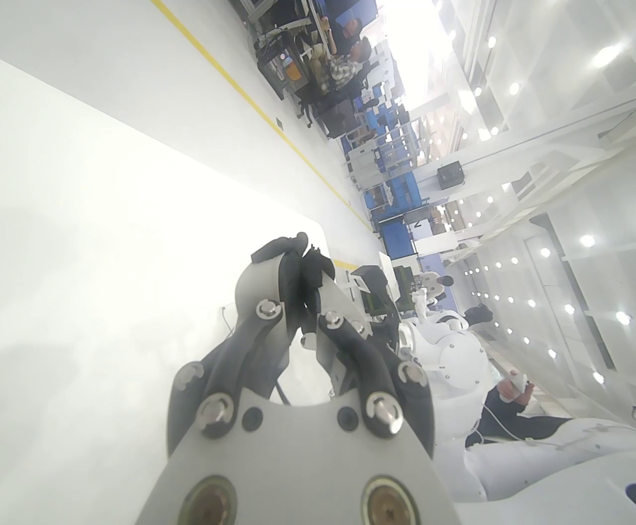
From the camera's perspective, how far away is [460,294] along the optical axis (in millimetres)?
6243

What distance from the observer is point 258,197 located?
2.040 feet

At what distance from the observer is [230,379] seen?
0.218 feet

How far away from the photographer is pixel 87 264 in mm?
259

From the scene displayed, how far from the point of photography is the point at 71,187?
268 millimetres

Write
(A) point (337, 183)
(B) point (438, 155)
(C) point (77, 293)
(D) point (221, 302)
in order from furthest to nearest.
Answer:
(B) point (438, 155) > (A) point (337, 183) > (D) point (221, 302) > (C) point (77, 293)

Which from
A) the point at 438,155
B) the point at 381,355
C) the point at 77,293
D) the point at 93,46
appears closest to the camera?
the point at 381,355

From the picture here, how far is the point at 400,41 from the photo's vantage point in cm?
431.9

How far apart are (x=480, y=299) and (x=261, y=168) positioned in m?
6.974

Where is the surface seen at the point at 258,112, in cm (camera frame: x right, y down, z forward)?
(-48.4, -149.9, 224.1)

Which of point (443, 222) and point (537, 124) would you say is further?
point (443, 222)

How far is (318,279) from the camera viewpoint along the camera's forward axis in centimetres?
11.7

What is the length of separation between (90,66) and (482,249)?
800.4 centimetres

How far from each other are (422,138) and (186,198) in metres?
6.548

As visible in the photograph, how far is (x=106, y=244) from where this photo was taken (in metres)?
0.282

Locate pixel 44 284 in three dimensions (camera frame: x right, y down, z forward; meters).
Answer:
(-0.266, 0.024, 0.226)

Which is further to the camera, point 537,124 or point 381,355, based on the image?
point 537,124

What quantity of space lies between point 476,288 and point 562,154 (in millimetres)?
3437

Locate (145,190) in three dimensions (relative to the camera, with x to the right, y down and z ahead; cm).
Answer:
(-25.2, -11.1, 34.7)

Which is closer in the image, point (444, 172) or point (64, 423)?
point (64, 423)

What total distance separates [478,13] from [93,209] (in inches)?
276.80

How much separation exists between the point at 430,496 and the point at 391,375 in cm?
2.9

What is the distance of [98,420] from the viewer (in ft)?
0.758
